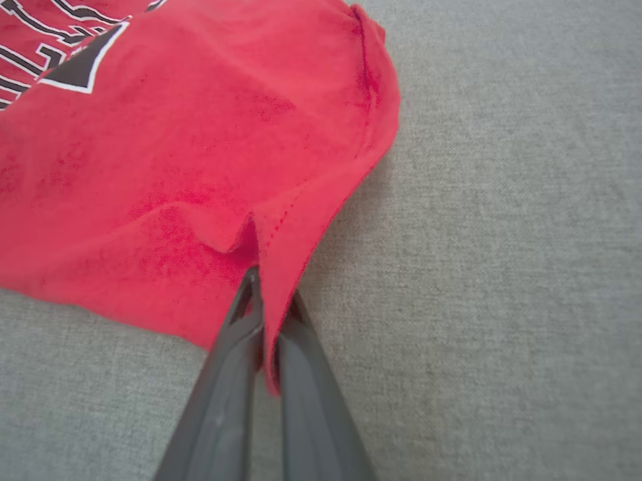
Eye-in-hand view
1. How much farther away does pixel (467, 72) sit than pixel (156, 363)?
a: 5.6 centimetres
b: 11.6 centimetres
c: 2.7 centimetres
a
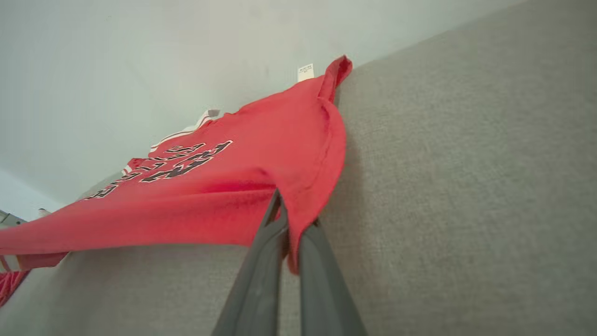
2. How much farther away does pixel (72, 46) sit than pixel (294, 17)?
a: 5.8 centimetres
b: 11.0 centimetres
a
